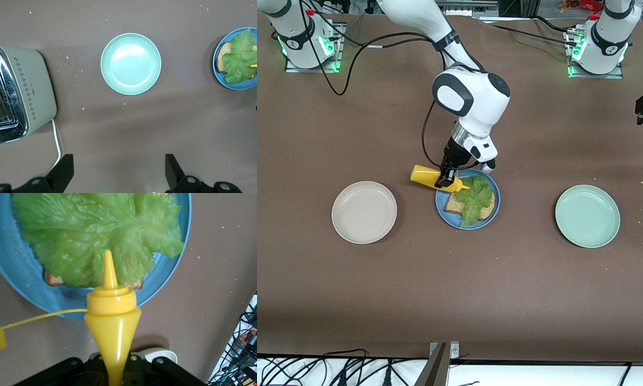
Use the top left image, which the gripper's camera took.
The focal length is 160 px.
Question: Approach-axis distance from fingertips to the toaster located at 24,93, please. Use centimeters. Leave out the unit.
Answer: 23

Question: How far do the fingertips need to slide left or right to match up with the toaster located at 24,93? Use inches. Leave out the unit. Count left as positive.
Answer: 10

